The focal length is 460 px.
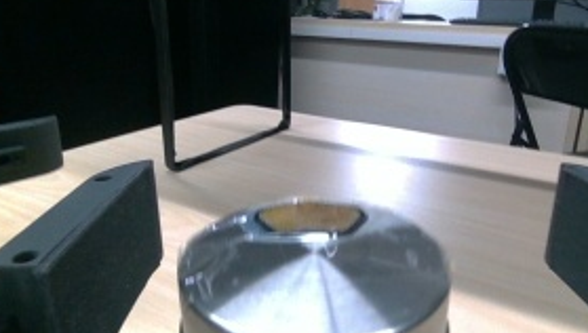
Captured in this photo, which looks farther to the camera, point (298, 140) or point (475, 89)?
point (475, 89)

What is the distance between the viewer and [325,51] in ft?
5.908

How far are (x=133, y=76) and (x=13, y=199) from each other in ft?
3.961

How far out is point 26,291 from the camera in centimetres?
6.3

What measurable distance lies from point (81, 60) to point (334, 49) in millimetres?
893

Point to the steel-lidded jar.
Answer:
[315, 306]

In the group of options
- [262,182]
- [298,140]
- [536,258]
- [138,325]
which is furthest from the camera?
[298,140]

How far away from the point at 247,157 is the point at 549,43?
0.732 metres

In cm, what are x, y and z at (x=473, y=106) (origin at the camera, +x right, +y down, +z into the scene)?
(61.2, -20.5, 153.7)

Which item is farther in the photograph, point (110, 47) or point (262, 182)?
point (110, 47)

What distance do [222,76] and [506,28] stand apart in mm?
988

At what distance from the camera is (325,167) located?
1.606 feet

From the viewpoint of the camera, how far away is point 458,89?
5.085 ft

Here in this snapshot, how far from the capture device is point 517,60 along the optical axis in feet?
3.422

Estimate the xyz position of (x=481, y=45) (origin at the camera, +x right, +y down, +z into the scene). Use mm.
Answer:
(611, -394, 1457)

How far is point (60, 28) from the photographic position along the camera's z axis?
1.319 metres

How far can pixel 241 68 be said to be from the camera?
1.638m

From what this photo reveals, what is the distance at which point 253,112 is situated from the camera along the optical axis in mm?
727
